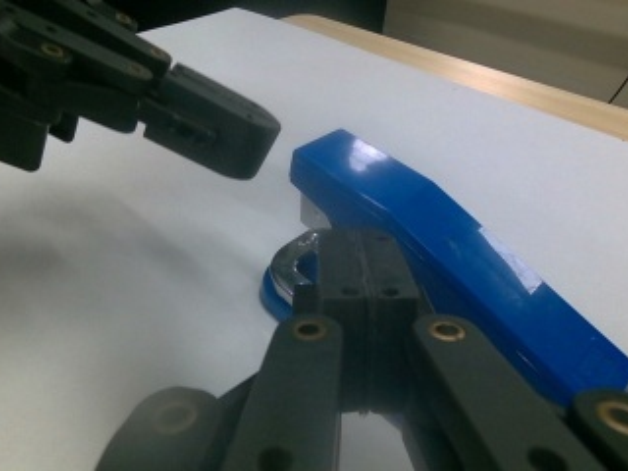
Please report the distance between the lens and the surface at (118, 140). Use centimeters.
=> roughly 25.7 cm
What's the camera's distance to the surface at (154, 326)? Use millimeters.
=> roughly 157 mm
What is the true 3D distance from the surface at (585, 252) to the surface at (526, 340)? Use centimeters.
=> roughly 10.6 cm
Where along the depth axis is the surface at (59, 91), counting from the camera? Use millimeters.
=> roughly 115 mm
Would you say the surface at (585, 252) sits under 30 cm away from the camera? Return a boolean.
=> true
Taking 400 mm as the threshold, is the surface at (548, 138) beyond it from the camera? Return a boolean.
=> false
